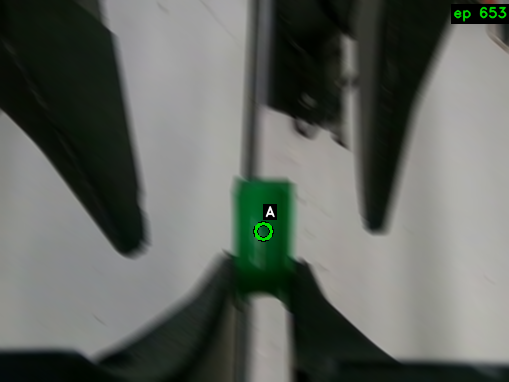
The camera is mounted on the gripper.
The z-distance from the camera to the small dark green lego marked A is 13.1cm.
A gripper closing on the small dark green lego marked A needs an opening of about 1.6cm.
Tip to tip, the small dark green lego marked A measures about 3.2cm.
